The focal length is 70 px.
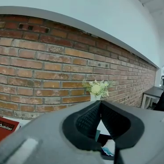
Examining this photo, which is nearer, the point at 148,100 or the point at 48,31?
the point at 48,31

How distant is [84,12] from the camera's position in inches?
11.13

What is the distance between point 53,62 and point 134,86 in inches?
43.70

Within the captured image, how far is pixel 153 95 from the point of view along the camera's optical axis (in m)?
0.851

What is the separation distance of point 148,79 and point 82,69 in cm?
173.0

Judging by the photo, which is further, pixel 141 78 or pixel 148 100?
pixel 148 100

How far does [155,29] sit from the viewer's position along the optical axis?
2.817 ft

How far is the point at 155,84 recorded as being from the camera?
1507 millimetres

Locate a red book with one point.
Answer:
[2,130]

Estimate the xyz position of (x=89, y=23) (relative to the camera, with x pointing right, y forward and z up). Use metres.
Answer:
(0.027, 0.313, 0.354)

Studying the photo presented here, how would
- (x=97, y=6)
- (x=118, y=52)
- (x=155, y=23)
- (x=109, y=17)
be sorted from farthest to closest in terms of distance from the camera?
1. (x=155, y=23)
2. (x=118, y=52)
3. (x=109, y=17)
4. (x=97, y=6)

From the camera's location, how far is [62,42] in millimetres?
424

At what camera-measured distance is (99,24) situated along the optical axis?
1.093 ft

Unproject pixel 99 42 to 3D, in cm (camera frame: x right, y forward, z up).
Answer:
(13.7, 50.9, 34.8)

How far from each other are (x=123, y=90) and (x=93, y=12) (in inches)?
34.99

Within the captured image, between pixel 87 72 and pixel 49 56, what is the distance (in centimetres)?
30.0

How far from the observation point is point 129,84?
802 millimetres

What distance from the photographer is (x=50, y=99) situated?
48.2cm
